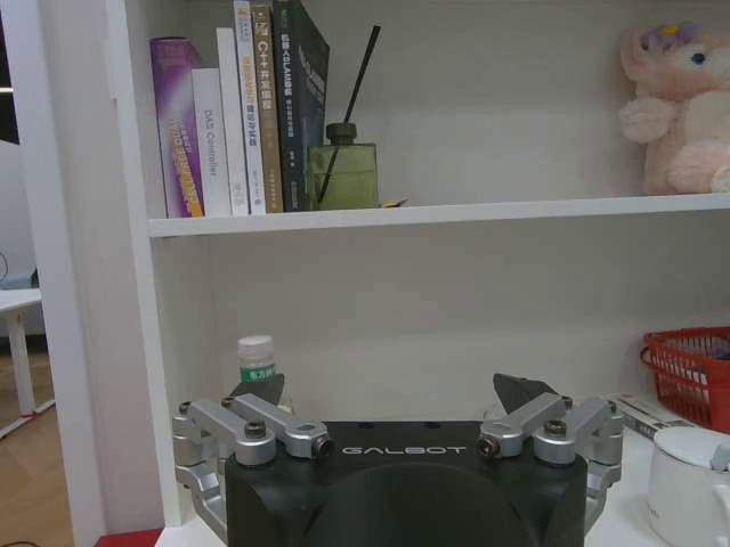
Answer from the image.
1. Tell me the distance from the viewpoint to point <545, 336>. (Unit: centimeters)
77.9 centimeters
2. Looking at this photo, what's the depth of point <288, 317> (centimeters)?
73.7 centimeters
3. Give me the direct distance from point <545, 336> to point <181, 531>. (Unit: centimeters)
61.7 centimeters
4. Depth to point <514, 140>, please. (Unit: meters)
0.736 meters
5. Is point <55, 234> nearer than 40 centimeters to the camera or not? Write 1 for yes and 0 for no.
0
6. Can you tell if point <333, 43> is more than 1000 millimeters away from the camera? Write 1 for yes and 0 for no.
0
